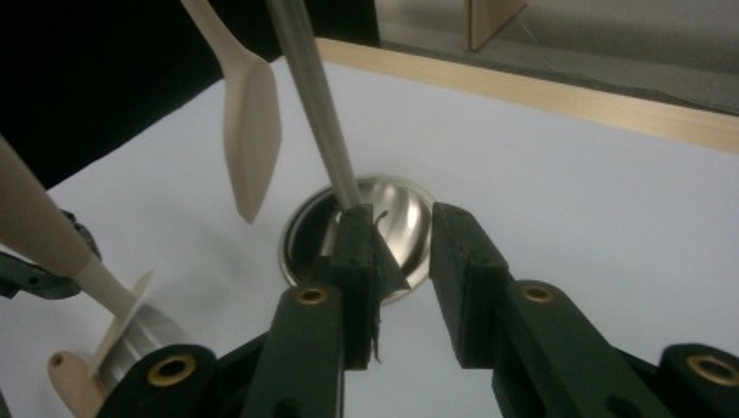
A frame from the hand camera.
Is the spot at pixel (705, 63) nearer to the point the photo was taken from than the spot at pixel (431, 359)?
=> no
Is the spot at pixel (476, 213) nearer to the point the photo was taken from than the spot at pixel (466, 150)?
=> yes
Is the spot at pixel (405, 18) nearer to the point the photo was taken from than the spot at pixel (600, 218)?
=> no
What's the camera's distance to the spot at pixel (422, 239)? (in cm) A rough figure will do. Digits only.
=> 32
What distance is there between the spot at pixel (476, 213) and the spot at pixel (705, 63)? (in cm) A rough figure will do. Digits only.
=> 170
